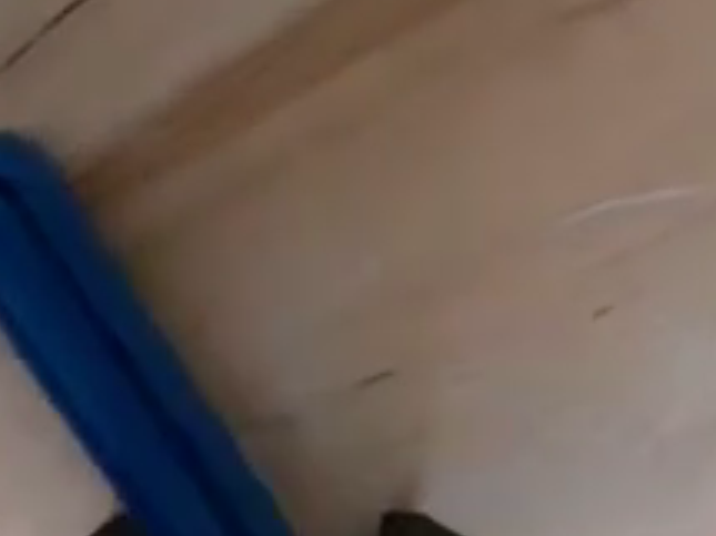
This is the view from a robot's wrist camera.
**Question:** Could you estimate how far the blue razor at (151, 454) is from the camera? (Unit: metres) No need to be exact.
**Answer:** It's about 0.09 metres away.

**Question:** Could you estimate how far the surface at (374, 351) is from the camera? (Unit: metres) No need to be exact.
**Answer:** It's about 0.10 metres away.

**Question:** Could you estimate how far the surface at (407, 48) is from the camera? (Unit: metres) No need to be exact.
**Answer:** It's about 0.08 metres away.

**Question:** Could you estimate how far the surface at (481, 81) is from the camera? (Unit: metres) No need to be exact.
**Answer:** It's about 0.09 metres away.

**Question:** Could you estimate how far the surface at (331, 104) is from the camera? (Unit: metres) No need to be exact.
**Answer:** It's about 0.09 metres away.

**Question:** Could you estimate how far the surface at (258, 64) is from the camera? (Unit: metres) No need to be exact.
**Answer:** It's about 0.08 metres away.

